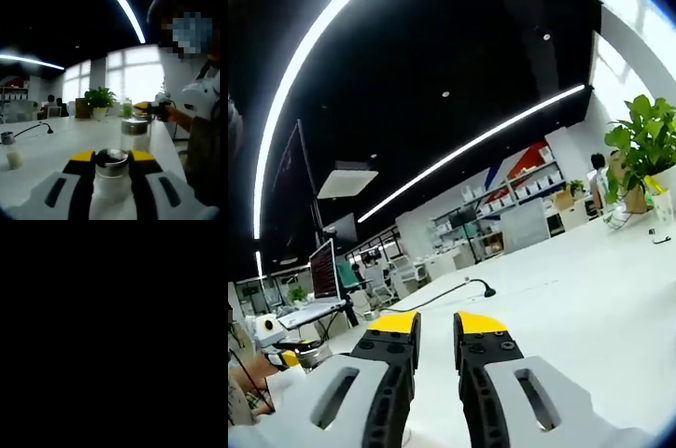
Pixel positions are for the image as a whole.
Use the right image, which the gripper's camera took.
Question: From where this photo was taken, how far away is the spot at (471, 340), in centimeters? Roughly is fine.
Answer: approx. 8cm

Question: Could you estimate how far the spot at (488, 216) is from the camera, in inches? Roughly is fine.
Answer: approx. 209in

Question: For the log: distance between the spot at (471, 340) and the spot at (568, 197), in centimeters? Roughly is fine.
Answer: approx. 282cm

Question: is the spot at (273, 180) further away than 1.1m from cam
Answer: yes

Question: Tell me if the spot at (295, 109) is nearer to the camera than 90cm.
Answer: no

